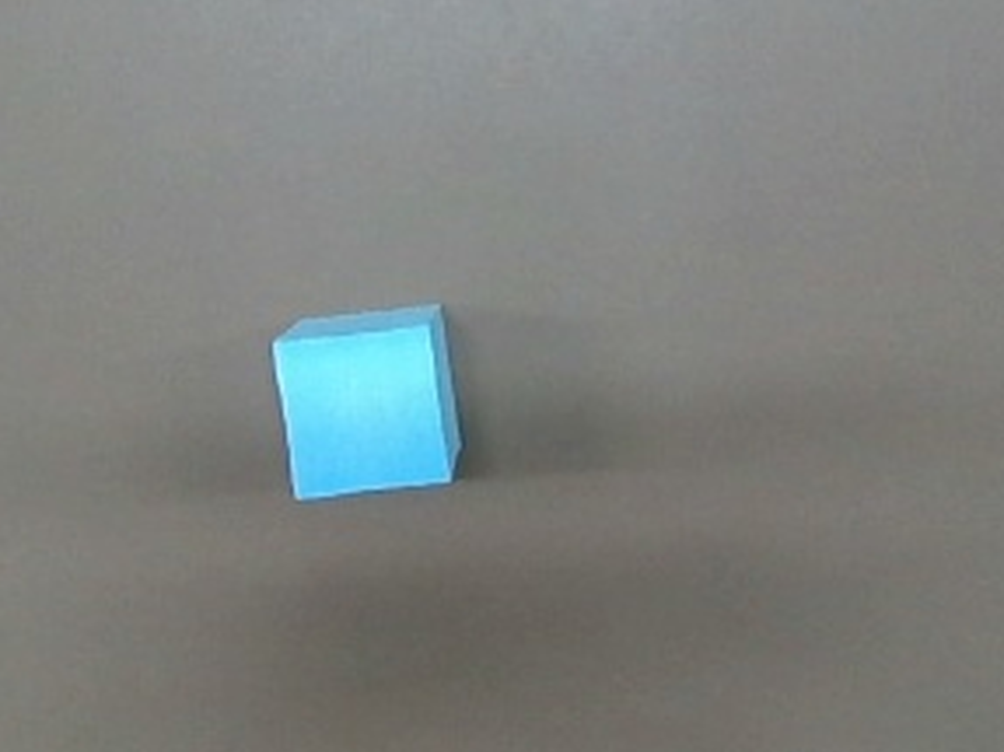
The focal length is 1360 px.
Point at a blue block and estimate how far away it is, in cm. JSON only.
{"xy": [365, 379], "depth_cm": 49.2}
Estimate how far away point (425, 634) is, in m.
0.58
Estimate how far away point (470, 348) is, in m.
0.56
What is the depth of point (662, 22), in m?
0.53
